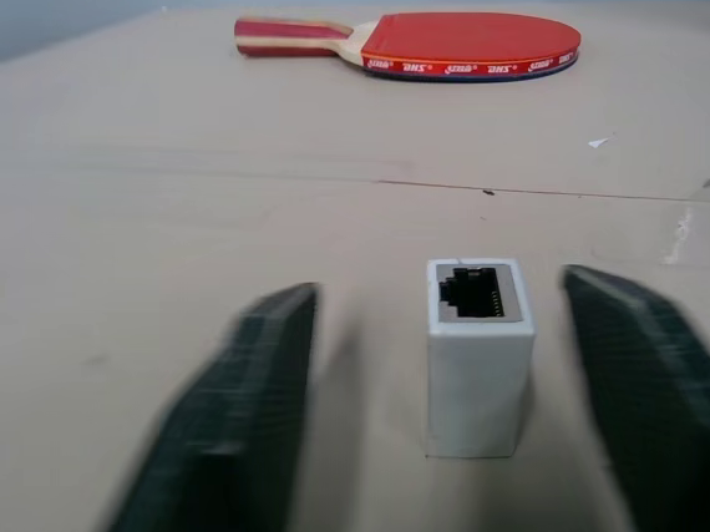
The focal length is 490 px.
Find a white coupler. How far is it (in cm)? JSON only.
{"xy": [481, 353], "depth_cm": 7.8}
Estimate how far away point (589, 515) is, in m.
0.079
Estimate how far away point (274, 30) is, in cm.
31.9
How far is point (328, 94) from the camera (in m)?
0.270
